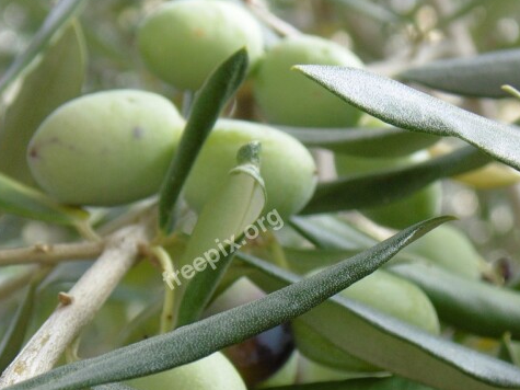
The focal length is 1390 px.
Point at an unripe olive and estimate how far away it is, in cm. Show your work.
Pixel: (106, 148)
Endpoints: (32, 171), (183, 123)
Apparent span = √((183 - 32)² + (171 - 123)²) = 158 px
Real span ≈ 2.5 cm
Distance from the camera = focal length · real span / apparent span = 1390 · 2.5 / 158 = 22.0 cm
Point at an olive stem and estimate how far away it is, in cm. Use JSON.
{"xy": [23, 368], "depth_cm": 17.2}
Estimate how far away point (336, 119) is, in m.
0.246
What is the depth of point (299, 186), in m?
0.213
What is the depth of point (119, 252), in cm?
21.1
